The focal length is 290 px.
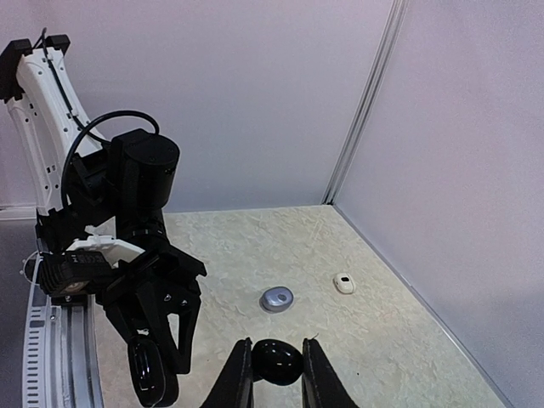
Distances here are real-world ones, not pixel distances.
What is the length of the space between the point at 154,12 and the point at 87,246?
0.51 metres

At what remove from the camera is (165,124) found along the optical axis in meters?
0.61

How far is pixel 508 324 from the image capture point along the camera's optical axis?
0.45 m

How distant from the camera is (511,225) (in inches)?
18.40

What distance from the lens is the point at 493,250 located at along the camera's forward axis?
50.4 cm

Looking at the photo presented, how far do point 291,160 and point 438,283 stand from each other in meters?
0.53

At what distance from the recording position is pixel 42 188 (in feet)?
1.13

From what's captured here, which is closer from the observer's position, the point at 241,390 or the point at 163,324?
the point at 241,390

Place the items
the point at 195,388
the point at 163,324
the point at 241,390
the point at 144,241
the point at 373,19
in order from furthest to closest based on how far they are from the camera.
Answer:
the point at 373,19
the point at 195,388
the point at 144,241
the point at 163,324
the point at 241,390

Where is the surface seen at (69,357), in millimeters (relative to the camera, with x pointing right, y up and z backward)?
(-312, -237, -323)

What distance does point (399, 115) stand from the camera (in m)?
0.72

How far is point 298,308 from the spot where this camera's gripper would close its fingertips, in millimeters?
484

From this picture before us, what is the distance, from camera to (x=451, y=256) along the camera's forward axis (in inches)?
23.61

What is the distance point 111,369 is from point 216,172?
21.12 inches

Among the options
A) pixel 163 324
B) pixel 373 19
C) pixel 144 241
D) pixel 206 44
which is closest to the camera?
pixel 163 324

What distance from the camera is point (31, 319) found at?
0.34m

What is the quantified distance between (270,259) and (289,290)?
0.11 meters

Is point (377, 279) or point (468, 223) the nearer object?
point (468, 223)

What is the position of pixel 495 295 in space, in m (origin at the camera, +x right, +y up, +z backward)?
(0.497, -0.206, -0.490)

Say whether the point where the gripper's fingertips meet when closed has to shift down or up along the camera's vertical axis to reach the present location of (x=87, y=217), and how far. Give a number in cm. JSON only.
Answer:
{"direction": "up", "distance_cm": 3.6}

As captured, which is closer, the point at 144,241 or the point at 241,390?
the point at 241,390

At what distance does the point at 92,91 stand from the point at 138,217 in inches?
16.14

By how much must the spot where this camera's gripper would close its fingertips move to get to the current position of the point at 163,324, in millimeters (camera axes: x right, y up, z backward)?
(-86, -41, -107)

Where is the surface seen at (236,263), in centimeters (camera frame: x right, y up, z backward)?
(-7.8, -13.0, -61.5)

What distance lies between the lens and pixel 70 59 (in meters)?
0.43

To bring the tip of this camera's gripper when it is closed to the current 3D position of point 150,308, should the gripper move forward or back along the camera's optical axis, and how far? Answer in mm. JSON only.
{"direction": "forward", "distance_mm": 110}

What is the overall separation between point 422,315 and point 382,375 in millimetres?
225
